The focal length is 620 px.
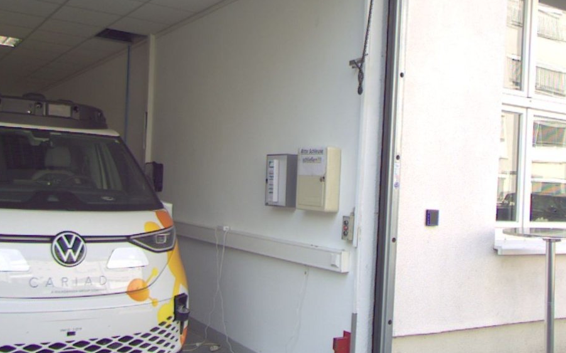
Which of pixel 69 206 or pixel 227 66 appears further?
pixel 227 66

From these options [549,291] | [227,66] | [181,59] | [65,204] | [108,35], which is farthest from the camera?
[108,35]

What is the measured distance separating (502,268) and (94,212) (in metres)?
2.94

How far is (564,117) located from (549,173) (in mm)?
5312

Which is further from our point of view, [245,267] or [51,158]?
[51,158]

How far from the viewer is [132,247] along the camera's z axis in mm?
4117

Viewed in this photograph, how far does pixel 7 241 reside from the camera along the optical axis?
3.74m

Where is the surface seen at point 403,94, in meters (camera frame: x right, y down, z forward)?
(0.76, -0.50, 3.95)

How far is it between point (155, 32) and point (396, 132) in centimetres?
398

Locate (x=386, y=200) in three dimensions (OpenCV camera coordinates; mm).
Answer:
(635, 143, 3882)

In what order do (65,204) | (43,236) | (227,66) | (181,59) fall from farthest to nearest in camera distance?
(181,59)
(227,66)
(65,204)
(43,236)

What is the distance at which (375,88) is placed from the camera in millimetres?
3974

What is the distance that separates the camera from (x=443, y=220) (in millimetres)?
4201

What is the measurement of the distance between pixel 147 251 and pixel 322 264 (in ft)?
4.00

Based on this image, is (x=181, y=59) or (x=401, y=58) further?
(x=181, y=59)

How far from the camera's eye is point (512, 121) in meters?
5.14

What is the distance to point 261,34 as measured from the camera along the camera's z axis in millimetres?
4983

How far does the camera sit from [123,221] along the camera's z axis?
13.7 ft

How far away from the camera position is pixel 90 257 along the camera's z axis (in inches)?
154

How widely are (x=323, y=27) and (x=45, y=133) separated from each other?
2.30 metres

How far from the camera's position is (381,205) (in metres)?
3.82

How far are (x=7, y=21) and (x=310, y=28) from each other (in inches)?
159

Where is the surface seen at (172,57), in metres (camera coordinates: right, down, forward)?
(-1.19, -1.21, 6.57)
